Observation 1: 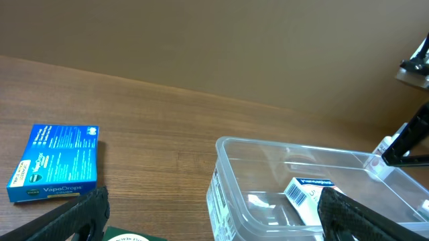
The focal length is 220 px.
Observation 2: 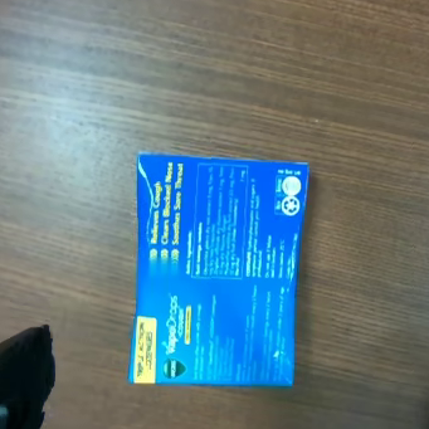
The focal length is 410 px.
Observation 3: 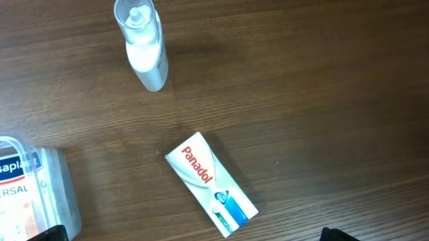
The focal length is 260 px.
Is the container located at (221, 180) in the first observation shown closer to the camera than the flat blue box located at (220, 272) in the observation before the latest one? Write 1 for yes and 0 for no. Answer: 0
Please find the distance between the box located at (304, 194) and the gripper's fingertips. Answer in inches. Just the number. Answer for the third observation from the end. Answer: 11
